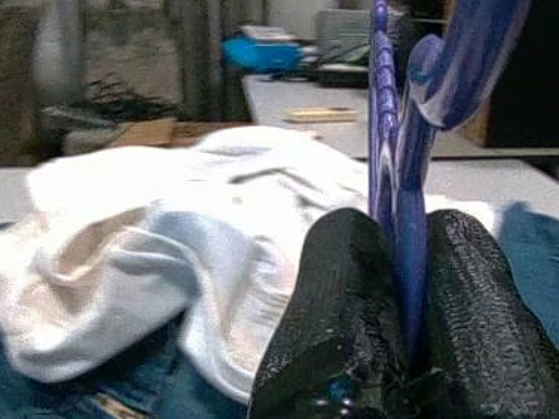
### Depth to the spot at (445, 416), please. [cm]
5.9 centimetres.

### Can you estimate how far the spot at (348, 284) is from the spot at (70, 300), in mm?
254 millimetres.

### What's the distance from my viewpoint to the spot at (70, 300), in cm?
29.9 centimetres.

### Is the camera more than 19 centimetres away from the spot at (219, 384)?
Yes.

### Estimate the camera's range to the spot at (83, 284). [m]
0.301 metres.

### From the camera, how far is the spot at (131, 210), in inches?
13.4 inches.

